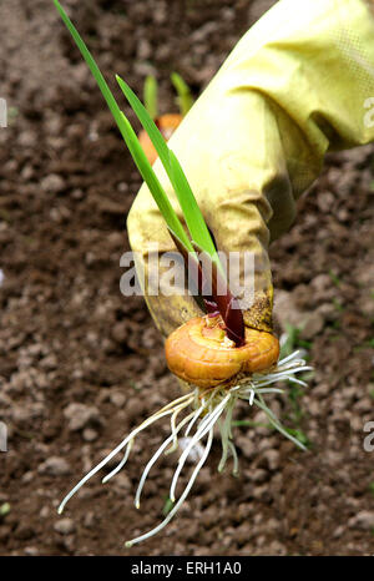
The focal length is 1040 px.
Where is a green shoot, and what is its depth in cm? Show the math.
Position in the image: (173, 177)
Opposite edges: (116, 75), (221, 269)
Apparent size = √((221 − 116)² + (269 − 75)²) = 221 px
Real size ≈ 10.5 cm
Distance from the camera = focal length × real size ÷ apparent size = 1040 × 10.5 ÷ 221 = 49.4 cm
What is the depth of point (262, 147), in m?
0.54
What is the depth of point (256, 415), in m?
0.70
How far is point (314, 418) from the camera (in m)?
0.70
